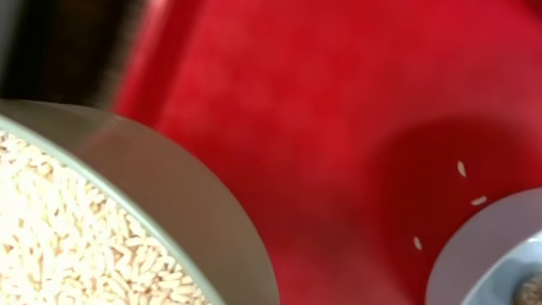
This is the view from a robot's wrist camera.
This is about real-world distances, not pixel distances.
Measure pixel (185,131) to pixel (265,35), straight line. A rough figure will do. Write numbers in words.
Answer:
Five centimetres
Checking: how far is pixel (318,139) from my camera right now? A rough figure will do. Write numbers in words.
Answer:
Eighteen centimetres
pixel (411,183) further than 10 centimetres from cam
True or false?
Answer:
True
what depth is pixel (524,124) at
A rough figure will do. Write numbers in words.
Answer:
Eighteen centimetres
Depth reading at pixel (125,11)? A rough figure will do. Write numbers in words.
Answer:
Seventeen centimetres
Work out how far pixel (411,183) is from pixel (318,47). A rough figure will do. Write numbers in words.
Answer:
Seven centimetres
